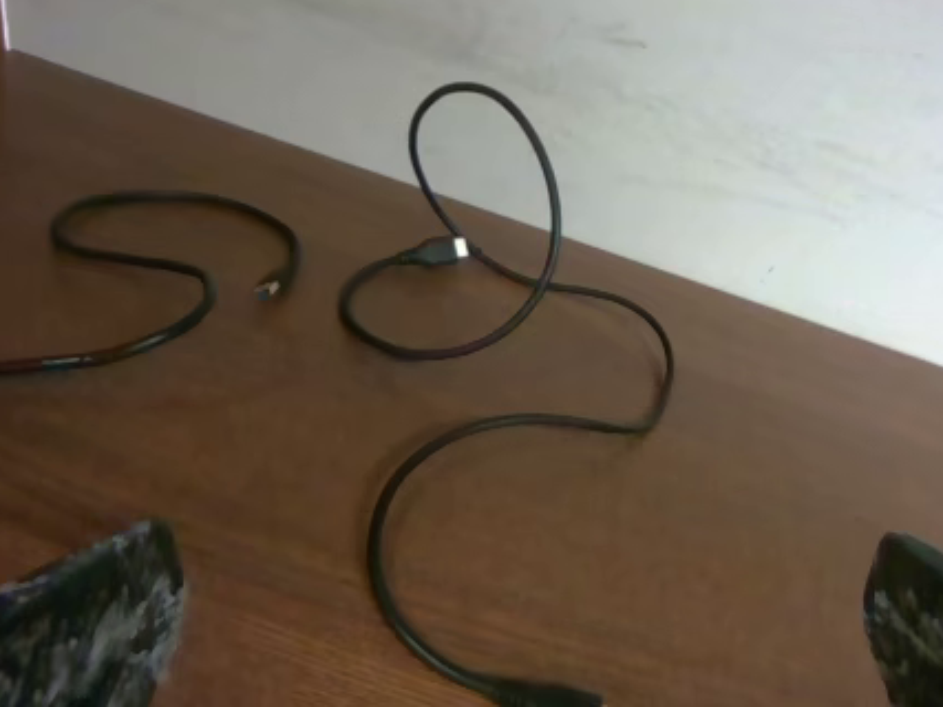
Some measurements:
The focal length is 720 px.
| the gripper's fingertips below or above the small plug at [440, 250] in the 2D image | Below. |
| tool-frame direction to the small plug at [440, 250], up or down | Down. |
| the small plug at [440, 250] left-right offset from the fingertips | Left by 7.2 cm. |
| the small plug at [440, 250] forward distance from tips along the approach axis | 41.7 cm. |
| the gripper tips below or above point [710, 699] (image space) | Above. |
